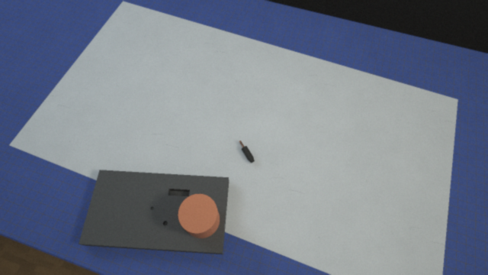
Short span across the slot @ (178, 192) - 1.0 centimeters
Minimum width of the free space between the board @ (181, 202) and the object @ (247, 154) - 4.3 centimeters
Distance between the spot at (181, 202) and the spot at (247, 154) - 12.2 centimeters
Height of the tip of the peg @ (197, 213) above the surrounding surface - 4.5 centimeters
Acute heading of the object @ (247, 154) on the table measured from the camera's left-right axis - 61°
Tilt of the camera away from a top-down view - 26°
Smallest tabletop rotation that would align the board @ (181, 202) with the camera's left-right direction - 3°
